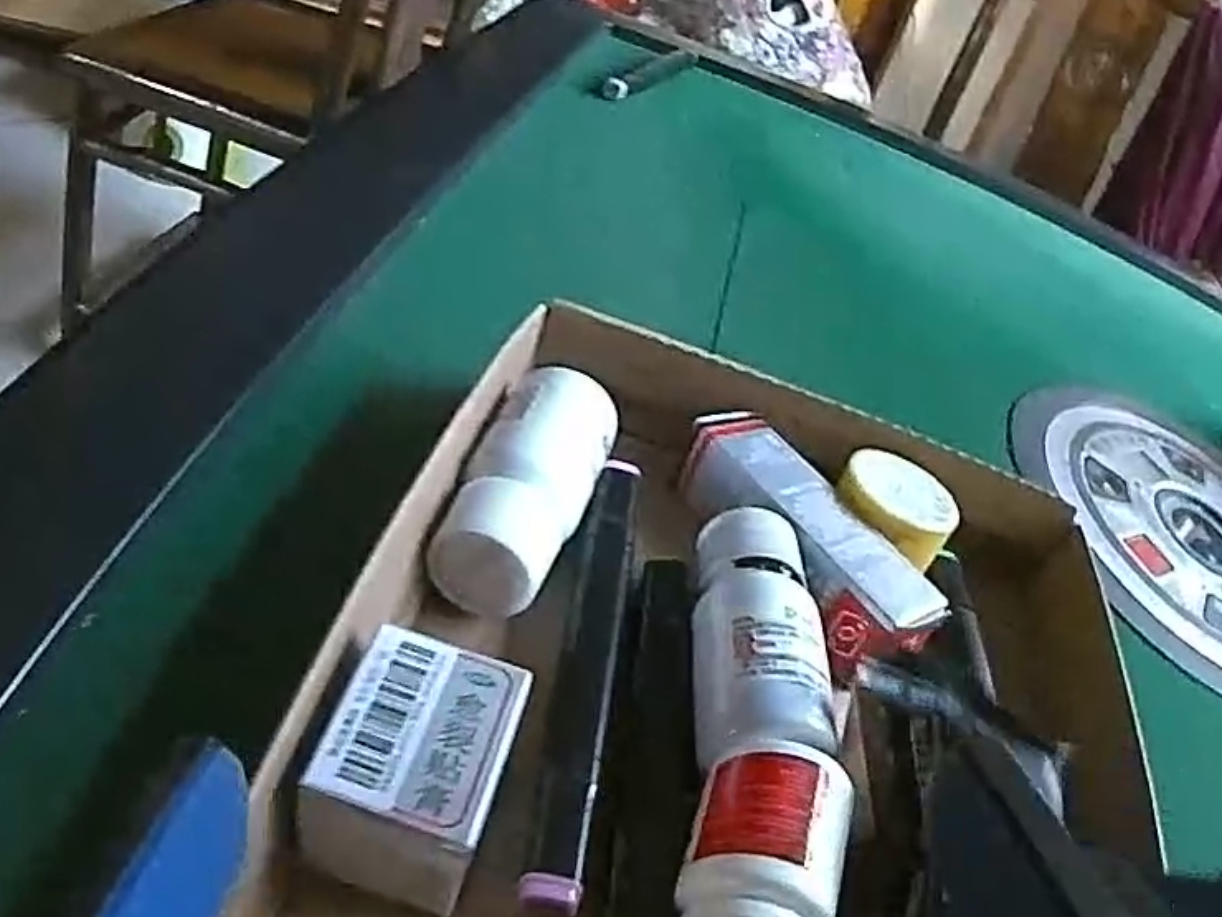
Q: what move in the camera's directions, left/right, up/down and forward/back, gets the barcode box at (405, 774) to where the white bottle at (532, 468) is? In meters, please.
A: right: 0.019 m, up: 0.057 m, forward: 0.081 m
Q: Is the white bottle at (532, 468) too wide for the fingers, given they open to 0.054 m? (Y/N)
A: N
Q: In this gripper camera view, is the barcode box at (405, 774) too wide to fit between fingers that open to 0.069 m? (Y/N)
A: N
